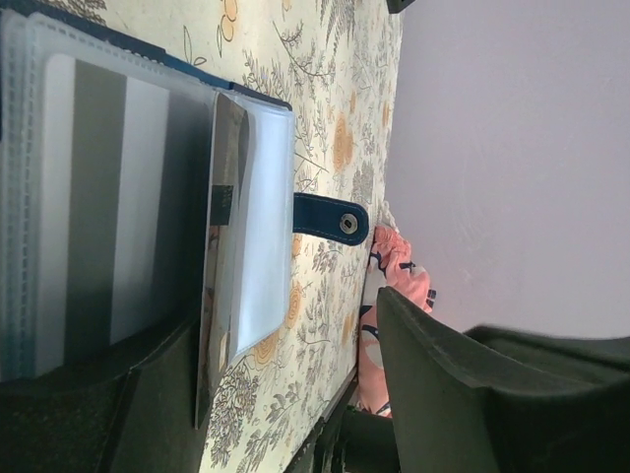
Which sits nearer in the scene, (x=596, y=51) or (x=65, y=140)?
(x=65, y=140)

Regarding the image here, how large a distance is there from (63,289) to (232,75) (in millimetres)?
103

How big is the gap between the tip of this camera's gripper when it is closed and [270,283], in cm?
3.3

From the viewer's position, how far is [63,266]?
0.075 m

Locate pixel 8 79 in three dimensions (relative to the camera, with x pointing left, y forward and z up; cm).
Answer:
(4.6, 6.2, 2.4)

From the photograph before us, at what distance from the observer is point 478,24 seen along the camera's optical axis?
719 millimetres

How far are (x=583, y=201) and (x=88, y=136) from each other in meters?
0.751

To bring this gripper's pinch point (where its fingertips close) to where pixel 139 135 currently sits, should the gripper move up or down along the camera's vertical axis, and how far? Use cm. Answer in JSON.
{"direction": "up", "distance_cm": 4.1}

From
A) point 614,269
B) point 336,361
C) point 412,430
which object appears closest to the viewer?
point 412,430

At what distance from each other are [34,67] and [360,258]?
463mm

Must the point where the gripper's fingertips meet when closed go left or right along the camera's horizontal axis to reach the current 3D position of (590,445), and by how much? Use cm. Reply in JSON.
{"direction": "right", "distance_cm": 3.4}

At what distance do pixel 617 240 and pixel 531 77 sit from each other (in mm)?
292

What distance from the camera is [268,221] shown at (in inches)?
6.51

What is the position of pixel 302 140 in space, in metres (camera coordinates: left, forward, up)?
(0.007, 0.242, 0.055)

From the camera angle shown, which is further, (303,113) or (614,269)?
(614,269)

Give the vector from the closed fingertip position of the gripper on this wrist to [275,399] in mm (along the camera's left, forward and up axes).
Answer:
(18, 92, -73)

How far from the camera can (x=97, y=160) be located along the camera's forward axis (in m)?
0.077

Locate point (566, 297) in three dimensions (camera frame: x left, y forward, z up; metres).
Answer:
(-0.396, 0.667, -0.095)

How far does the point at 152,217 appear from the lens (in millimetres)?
97

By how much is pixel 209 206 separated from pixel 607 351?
0.177m

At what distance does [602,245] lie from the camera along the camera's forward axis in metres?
0.657

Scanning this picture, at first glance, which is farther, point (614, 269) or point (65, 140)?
point (614, 269)

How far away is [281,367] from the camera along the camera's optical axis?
24.6 cm

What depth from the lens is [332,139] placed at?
0.309 m

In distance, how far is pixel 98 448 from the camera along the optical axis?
0.198ft

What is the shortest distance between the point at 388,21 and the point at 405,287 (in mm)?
337

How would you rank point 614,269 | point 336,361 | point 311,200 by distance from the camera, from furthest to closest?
point 614,269, point 336,361, point 311,200
